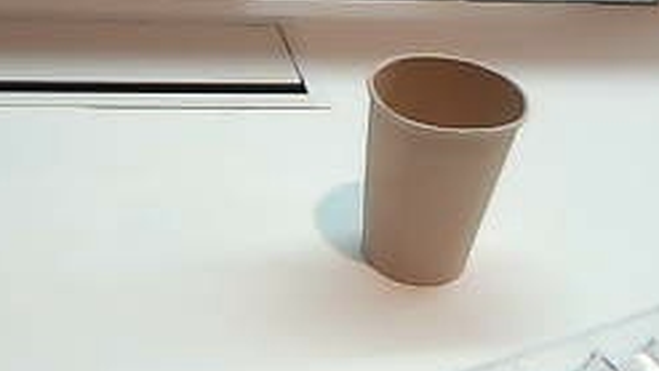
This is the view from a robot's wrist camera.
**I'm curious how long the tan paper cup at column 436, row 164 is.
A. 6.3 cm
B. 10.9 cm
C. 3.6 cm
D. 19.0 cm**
B. 10.9 cm

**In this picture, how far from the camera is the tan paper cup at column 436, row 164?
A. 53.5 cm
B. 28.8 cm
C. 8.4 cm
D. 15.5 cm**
A. 53.5 cm

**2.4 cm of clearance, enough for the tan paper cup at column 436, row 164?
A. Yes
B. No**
B. No

